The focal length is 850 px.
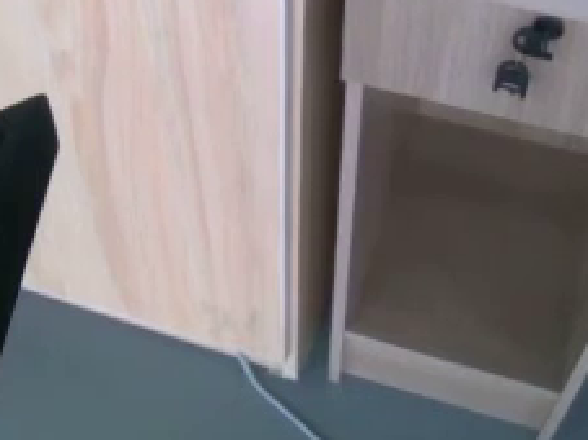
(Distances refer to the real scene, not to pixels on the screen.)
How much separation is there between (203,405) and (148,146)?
388 millimetres

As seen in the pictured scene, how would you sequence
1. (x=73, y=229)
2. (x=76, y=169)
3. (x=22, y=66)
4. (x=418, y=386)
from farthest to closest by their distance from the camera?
1. (x=418, y=386)
2. (x=73, y=229)
3. (x=76, y=169)
4. (x=22, y=66)

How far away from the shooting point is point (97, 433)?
98.4 centimetres

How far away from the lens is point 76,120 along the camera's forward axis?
0.735 meters

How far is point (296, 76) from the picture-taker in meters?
0.630

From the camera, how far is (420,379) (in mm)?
981

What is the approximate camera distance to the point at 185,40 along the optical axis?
0.628 metres

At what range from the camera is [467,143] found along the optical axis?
3.531ft

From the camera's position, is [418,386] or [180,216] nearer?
[180,216]

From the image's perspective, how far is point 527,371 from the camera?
3.021 feet

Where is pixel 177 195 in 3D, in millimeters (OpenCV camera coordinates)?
(-107, -22, 776)

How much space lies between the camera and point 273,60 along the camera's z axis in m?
0.619

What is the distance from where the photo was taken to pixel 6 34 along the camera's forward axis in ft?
2.226

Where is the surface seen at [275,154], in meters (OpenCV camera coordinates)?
(-0.015, -0.054, 0.696)

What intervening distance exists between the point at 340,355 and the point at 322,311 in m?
0.054

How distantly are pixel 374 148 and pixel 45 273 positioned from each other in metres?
0.417

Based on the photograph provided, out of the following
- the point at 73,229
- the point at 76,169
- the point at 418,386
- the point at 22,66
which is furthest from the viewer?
the point at 418,386

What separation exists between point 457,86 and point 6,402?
67.9 cm

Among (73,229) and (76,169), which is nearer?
(76,169)

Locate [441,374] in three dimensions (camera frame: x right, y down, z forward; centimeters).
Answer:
(16.4, 17.1, 95.4)

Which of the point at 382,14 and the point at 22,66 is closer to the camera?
the point at 382,14

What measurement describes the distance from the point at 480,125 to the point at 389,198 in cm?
17.6

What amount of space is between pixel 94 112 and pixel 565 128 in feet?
1.265
